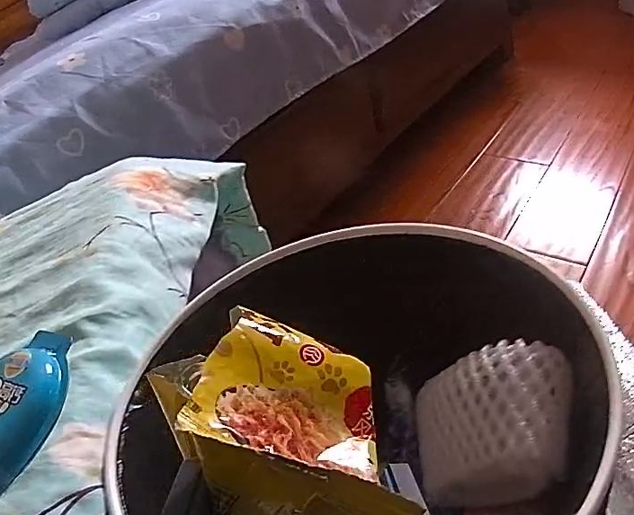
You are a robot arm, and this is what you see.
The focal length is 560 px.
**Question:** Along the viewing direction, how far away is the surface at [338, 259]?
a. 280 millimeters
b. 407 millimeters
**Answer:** a

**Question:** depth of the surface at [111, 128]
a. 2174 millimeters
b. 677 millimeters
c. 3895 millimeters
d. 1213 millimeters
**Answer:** b

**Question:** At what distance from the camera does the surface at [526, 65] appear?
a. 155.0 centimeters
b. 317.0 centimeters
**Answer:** a

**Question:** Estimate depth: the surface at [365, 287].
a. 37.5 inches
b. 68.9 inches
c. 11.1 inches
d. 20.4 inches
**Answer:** c

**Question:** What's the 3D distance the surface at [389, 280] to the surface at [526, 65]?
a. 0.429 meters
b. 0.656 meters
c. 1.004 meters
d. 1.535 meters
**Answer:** d

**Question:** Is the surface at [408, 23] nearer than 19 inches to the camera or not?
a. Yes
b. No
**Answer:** b

